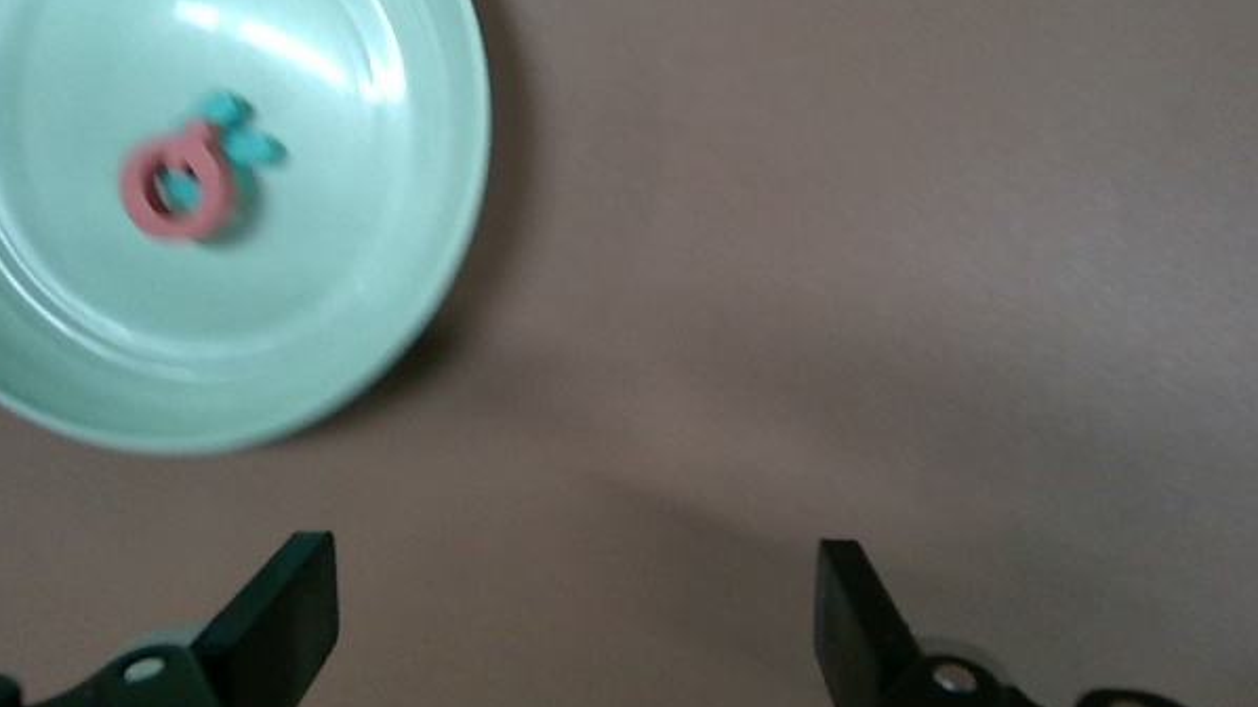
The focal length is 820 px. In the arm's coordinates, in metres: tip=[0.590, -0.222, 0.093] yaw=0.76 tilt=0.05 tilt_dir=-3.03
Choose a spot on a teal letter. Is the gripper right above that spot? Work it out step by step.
Teal letter: pixel (240, 133)
Going straight down, the gripper lands at: (609, 445)
Offset right in the picture ≈ -0.112 m
Offset up in the picture ≈ 0.101 m
Picture right, in the arm's axes = (cos(yaw), sin(yaw)) = (cos(0.76), sin(0.76)) = (0.725, 0.689)
Picture up, in the arm's axes = (-sin(yaw), cos(yaw)) = (-0.689, 0.725)
Move = offset right · picture right + offset up · picture up = -0.112 · (0.725, 0.689) + 0.101 · (-0.689, 0.725) = (-0.151, -0.004) m
New position = tip + move = (0.590, -0.222) + (-0.151, -0.004) = (0.439, -0.226) m
Length of the move = √((-0.151)² + (-0.004)²) = 0.151 m
Lined up (within 0.02 m)? 0.151 ≥ 0.02, so no
